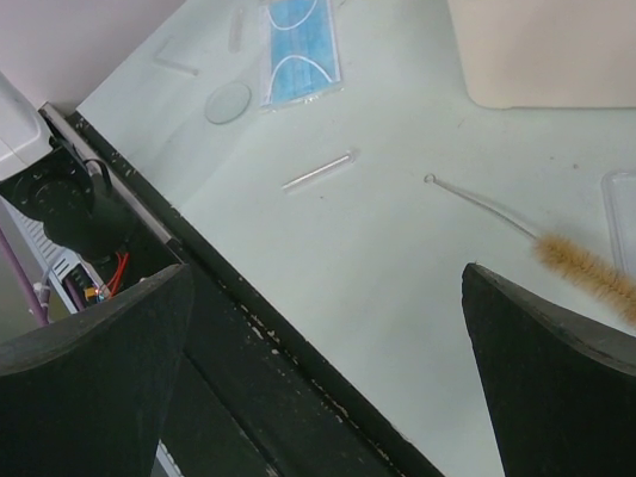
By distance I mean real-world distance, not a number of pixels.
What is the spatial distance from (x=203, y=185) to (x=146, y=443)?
1.338 feet

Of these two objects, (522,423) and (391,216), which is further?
(391,216)

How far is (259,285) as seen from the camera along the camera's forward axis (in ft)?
1.399

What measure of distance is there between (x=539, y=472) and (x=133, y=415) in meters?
0.089

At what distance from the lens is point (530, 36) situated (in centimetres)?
32.3

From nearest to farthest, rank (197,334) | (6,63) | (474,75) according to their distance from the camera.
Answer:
1. (474,75)
2. (197,334)
3. (6,63)

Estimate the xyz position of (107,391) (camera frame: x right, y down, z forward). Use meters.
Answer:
(-0.043, 0.031, 0.096)

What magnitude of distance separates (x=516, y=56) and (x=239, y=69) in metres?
0.333

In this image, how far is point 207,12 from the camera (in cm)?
63.7

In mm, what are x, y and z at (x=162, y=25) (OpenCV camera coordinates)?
(-223, -307, 663)

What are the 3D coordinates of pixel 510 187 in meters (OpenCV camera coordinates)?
(0.158, -0.042, 0.378)

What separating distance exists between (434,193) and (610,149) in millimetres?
141

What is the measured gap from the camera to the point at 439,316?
1.169 feet

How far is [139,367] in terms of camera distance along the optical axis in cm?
11.1

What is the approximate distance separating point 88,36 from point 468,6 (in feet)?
1.866

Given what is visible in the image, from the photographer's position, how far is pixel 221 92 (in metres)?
0.555

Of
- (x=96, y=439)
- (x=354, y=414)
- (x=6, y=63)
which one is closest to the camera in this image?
(x=96, y=439)

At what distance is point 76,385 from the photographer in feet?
0.278

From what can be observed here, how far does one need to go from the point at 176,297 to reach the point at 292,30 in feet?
1.638

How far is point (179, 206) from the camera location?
0.502 meters

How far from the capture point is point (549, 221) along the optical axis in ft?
1.166

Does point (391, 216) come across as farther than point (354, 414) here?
Yes

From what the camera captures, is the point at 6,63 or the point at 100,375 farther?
the point at 6,63
